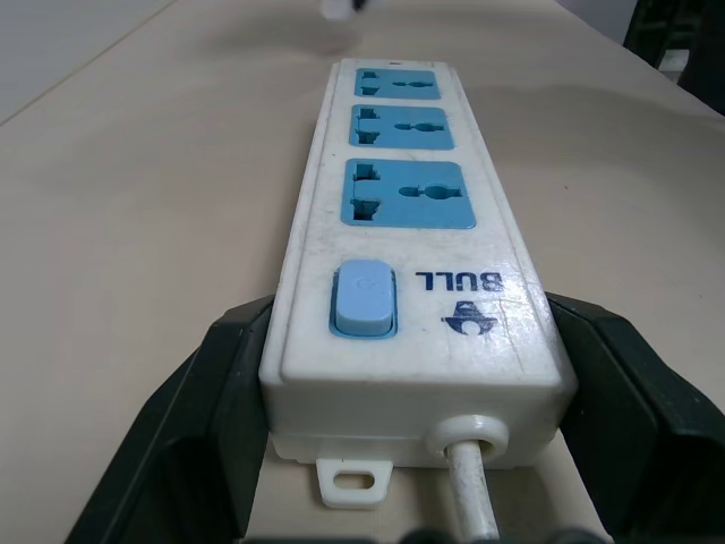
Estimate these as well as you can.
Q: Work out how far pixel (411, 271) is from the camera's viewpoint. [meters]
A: 0.093 meters
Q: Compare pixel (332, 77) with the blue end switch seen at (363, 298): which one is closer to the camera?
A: The blue end switch seen at (363, 298)
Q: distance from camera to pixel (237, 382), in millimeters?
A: 67 millimeters
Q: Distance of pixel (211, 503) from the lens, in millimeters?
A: 65 millimeters
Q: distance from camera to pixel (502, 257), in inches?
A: 3.8 inches
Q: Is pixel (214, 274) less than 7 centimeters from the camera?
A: No
